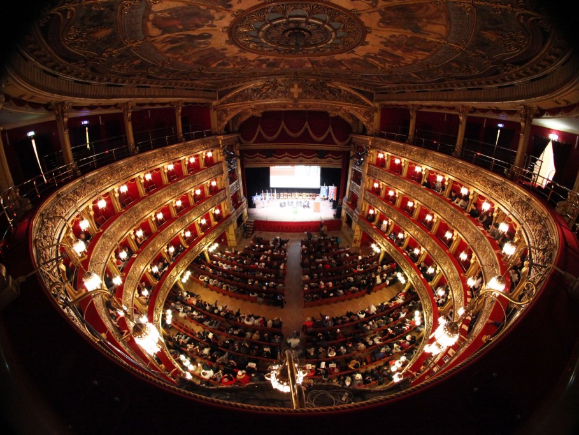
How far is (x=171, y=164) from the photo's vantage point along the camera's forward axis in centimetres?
1453

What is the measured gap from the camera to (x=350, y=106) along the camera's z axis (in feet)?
53.2

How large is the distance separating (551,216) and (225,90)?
50.7 feet

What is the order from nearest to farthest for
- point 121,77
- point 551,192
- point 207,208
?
1. point 551,192
2. point 121,77
3. point 207,208

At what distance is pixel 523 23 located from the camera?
4.38 m

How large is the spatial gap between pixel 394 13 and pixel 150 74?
783 centimetres

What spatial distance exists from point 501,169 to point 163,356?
520 inches

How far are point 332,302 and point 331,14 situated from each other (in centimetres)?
1211

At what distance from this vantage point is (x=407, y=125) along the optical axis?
1631 cm

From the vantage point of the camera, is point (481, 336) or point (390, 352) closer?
point (481, 336)

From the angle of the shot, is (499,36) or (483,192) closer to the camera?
(499,36)

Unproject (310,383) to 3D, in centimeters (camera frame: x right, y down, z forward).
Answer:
(33, 261, 423)

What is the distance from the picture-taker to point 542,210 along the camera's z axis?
6382mm

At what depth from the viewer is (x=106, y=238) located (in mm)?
9857

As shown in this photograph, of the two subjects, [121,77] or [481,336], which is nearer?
[481,336]

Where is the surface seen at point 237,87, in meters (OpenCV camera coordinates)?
(-2.98, -7.43, 15.39)

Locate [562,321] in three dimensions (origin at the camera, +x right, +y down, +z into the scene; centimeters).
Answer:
(320, 121, 313)

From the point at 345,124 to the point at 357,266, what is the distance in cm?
1032

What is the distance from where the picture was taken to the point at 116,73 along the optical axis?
8073 mm

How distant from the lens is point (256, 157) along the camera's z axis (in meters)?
20.6

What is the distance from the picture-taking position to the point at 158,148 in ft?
40.6

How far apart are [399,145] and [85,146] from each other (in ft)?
48.0

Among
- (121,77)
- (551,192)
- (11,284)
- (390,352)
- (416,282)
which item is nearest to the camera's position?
(11,284)
